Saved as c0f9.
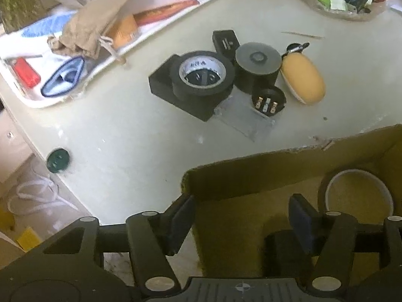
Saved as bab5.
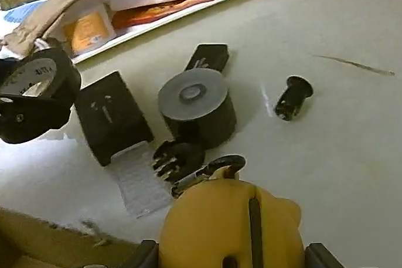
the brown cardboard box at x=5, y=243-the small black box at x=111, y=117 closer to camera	brown cardboard box
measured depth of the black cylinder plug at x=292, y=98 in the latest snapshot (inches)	13.9
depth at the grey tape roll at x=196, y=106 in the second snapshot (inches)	13.2
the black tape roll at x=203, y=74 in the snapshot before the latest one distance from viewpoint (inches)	12.1
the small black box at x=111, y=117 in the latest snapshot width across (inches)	2.0
